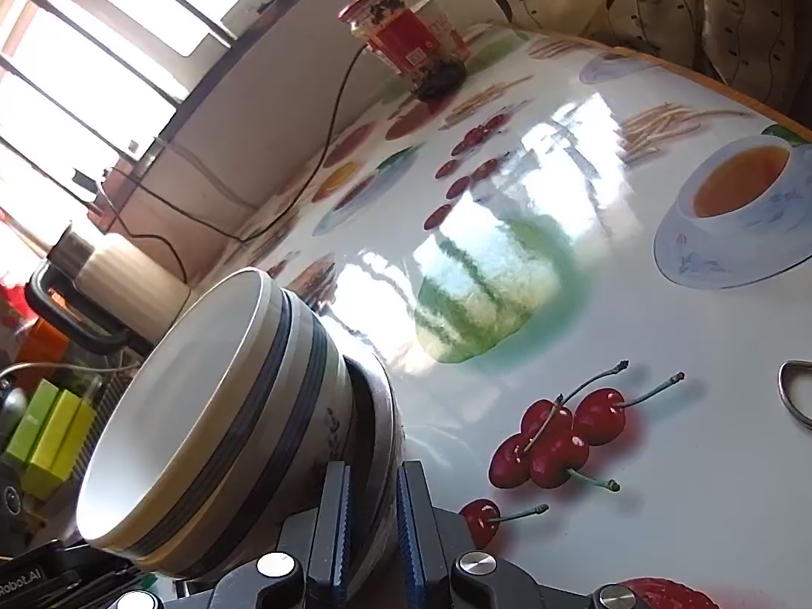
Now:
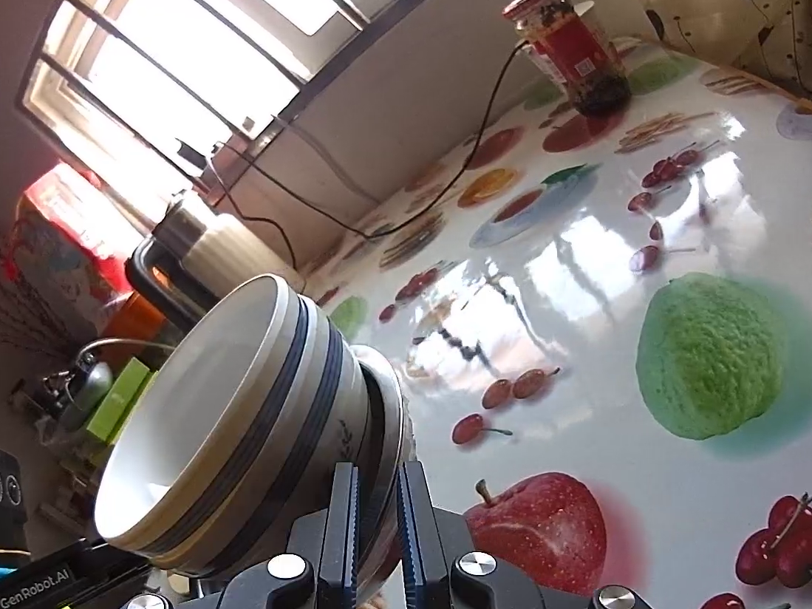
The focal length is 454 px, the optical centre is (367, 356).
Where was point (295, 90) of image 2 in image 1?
[172, 110]
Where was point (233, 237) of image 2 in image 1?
[120, 255]
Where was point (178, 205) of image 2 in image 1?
[68, 228]
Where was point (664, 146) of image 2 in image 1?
[479, 115]
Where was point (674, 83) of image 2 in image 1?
[505, 57]
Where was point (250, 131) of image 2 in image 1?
[135, 153]
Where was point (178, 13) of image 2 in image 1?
[66, 46]
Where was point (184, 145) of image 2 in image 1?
[77, 173]
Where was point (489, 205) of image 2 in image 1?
[334, 196]
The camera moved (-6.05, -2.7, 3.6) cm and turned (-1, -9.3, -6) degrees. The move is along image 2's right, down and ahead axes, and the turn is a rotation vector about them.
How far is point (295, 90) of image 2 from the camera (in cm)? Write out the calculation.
In image 1: (172, 110)
Lens distortion: too large to triangulate
Estimated depth ≈ 61.9 cm
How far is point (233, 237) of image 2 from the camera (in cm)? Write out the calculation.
In image 1: (120, 255)
Lens distortion: too large to triangulate
Estimated depth ≈ 58.5 cm
